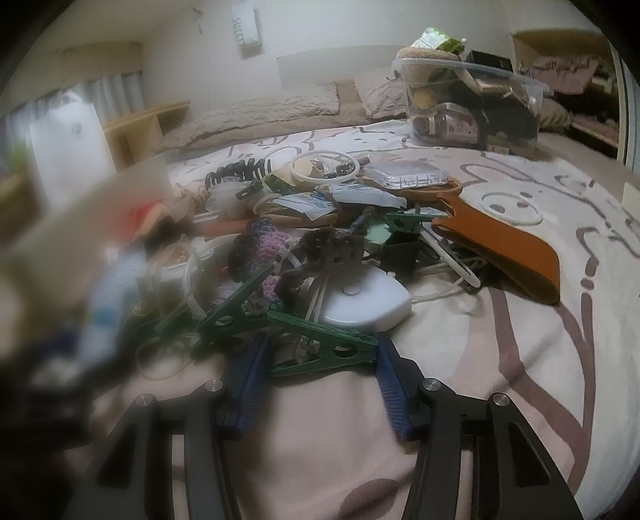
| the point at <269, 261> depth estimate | 150 millimeters |
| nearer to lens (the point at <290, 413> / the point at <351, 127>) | the point at <290, 413> |
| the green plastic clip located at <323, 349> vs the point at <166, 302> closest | the green plastic clip located at <323, 349> |
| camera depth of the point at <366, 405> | 92 millimeters |
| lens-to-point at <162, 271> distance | 142 millimeters |
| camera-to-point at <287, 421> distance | 91 millimeters |
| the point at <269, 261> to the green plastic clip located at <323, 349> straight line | 67 millimeters |
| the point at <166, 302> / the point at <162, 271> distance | 22 millimeters |
